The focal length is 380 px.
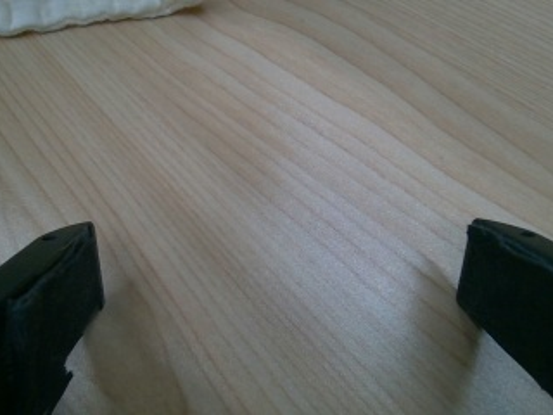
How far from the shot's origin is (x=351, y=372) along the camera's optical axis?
0.296 ft

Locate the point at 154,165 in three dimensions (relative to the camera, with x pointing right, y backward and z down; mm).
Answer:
(-37, -112, -13)

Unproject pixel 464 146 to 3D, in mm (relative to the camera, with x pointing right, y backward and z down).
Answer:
(59, -124, -19)

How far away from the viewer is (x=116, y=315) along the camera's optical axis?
0.301 feet

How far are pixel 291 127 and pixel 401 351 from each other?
7.2cm

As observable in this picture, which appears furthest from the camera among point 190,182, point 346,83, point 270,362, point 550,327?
point 346,83

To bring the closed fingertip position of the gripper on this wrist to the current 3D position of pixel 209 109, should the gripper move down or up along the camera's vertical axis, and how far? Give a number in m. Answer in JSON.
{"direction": "up", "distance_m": 0.039}

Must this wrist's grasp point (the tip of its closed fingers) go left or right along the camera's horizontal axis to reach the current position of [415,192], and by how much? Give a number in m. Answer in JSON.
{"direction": "right", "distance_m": 0.042}

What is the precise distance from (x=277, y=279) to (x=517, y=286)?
0.170ft

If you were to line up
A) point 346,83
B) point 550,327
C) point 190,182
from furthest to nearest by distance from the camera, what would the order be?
point 346,83 → point 190,182 → point 550,327

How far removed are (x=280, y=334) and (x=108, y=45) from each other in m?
0.120

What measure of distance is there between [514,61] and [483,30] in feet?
0.059

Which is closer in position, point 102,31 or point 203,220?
point 203,220

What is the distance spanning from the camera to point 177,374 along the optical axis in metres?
0.087

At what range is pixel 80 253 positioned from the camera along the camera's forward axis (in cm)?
6.8

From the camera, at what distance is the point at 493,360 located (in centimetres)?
9.4

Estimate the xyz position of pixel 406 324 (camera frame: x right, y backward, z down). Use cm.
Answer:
(3.2, -9.7, 2.9)

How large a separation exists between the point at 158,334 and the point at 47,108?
0.281 ft

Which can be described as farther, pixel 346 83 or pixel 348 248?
pixel 346 83

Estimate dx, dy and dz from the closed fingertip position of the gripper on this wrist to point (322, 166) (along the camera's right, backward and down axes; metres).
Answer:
(0.015, -0.004, -0.019)

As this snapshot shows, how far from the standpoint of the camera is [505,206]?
0.115m

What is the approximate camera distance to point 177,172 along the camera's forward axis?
0.367ft

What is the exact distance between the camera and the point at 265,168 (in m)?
0.115

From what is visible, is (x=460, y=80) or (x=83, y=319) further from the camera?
(x=460, y=80)

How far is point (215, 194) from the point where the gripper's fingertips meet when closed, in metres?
0.020

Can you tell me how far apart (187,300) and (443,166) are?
8.6 cm

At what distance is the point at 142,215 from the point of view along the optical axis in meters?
0.105
